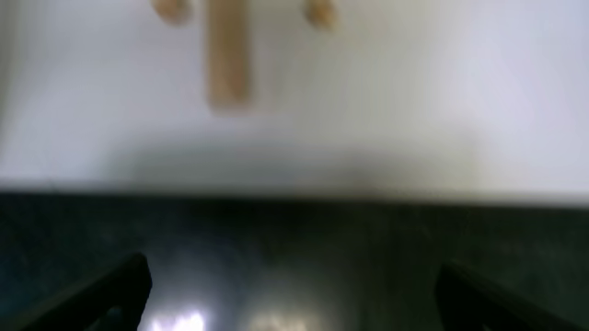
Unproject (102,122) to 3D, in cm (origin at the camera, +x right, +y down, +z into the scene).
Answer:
(-12.5, -3.0, 19.7)

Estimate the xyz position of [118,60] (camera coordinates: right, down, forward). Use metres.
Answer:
(-0.118, -0.073, 0.202)

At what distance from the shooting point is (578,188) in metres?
0.252

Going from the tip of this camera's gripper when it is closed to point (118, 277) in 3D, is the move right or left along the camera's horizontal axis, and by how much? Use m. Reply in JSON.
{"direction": "left", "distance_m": 0.047}

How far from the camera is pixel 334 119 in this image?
22.3 cm

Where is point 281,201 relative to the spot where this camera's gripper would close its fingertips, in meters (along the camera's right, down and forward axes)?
(-0.009, -0.007, 0.112)

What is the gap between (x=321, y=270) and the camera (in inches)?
8.34

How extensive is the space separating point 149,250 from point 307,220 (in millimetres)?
107

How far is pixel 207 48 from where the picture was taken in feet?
0.698

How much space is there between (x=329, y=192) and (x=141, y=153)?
0.430ft

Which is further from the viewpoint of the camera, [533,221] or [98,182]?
[533,221]

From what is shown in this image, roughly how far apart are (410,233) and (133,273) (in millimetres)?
194

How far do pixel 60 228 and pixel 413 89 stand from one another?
0.265 metres

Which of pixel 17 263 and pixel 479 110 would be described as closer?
pixel 17 263

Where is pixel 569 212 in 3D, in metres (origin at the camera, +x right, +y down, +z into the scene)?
(0.230, 0.037, 0.249)

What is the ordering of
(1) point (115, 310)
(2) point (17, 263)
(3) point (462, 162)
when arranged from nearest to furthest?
1. (1) point (115, 310)
2. (2) point (17, 263)
3. (3) point (462, 162)

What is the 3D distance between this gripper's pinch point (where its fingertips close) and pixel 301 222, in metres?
0.114

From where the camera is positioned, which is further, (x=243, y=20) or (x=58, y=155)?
(x=243, y=20)

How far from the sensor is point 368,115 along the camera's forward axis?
0.747 feet

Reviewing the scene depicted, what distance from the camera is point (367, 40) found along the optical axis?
0.763 ft

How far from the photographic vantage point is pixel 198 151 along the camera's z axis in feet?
0.675

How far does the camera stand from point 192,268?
0.648 ft

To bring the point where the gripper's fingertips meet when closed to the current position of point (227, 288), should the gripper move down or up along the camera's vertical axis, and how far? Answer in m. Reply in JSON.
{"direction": "down", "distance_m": 0.049}

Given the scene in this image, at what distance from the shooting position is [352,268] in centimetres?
21.6

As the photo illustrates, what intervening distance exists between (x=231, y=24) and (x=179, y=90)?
0.062 meters

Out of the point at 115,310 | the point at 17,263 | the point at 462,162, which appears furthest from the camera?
the point at 462,162

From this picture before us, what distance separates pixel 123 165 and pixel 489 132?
275 millimetres
